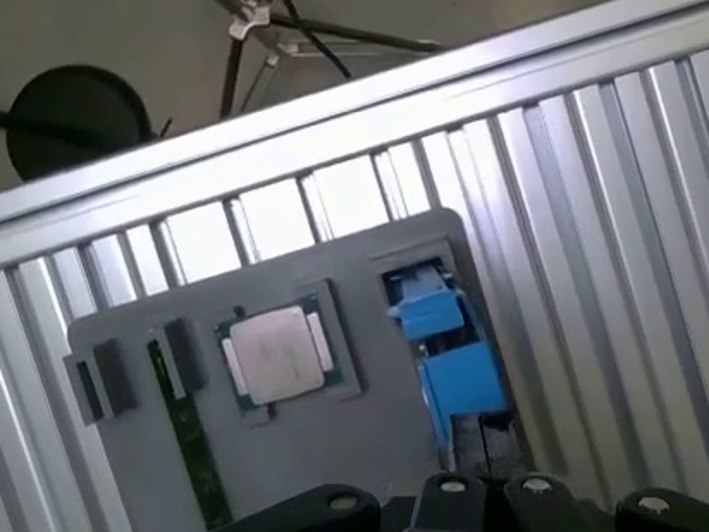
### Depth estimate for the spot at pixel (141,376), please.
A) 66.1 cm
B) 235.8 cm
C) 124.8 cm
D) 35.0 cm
D

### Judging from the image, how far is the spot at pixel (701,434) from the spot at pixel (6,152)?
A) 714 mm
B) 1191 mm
B

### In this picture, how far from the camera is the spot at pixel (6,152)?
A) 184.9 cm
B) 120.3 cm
B

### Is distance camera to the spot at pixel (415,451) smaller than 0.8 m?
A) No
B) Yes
B

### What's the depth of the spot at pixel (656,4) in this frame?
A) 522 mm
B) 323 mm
B

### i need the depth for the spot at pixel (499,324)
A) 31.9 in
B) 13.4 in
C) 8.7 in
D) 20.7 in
B

